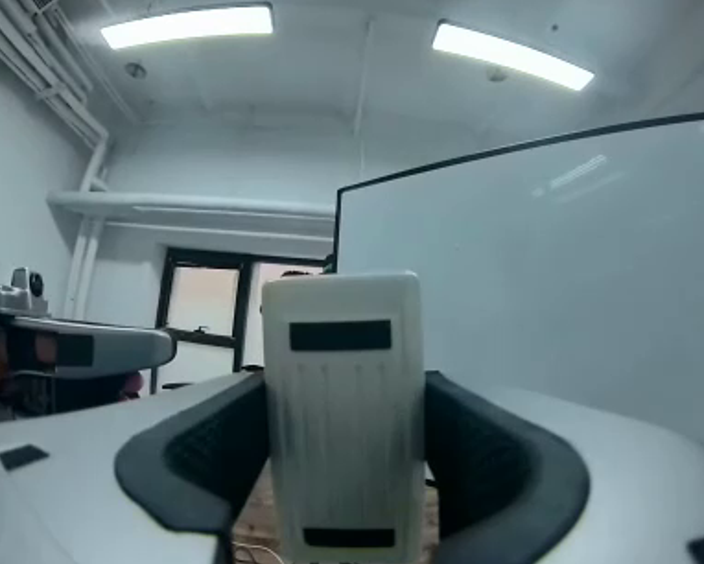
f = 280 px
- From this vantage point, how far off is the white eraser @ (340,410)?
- It's roughly 0.08 m from the lens.
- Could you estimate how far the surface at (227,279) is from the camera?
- It's 2.57 m away.
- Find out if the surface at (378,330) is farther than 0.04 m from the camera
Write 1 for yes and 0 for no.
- 1
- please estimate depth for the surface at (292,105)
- The surface at (292,105) sits about 2.29 m away.
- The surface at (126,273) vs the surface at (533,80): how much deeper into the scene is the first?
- The surface at (126,273) sits 0.44 m further back.
